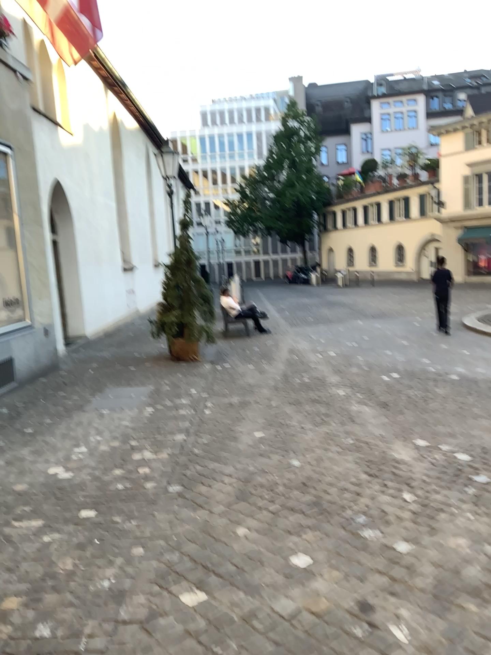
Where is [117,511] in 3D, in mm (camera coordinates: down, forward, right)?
(1272, 3619, -843)

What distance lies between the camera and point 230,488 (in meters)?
3.93

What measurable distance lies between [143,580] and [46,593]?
1.53 feet

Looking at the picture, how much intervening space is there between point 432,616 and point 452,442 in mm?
2434

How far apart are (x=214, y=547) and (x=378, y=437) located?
2.23m

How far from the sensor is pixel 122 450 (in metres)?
4.98

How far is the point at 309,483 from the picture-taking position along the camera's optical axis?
3.90 meters

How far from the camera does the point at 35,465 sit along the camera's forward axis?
15.4ft

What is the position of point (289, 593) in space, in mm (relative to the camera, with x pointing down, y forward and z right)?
(1268, 2527, 207)

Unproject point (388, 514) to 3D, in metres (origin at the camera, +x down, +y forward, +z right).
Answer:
(1.17, 3.29, 0.87)

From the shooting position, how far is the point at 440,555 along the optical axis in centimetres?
276

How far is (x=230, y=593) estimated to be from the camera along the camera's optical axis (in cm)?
256

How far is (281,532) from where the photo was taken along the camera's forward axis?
318cm

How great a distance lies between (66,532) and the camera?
3350mm

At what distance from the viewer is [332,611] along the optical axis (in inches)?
93.0
